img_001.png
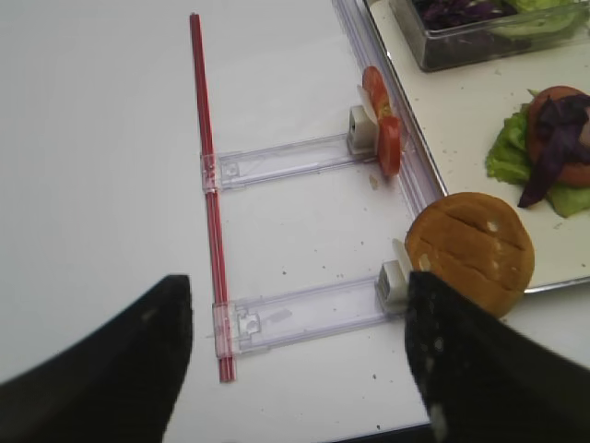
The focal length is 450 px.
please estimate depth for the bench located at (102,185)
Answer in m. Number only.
0.403
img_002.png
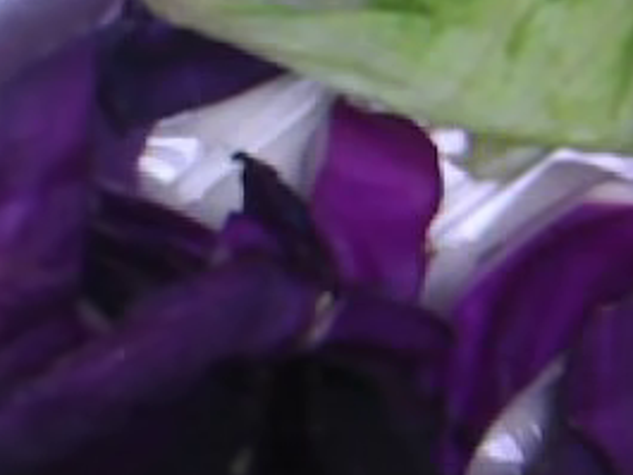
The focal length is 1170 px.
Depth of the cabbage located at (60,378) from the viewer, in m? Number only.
0.123
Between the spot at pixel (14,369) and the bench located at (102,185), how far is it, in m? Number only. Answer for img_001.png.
0.158
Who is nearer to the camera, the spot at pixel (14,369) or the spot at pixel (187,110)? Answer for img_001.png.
spot at pixel (14,369)
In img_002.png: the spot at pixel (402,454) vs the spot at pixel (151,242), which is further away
spot at pixel (151,242)
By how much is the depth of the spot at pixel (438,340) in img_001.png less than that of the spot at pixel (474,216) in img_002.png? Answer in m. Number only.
0.042
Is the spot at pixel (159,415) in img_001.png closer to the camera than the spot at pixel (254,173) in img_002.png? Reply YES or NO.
YES
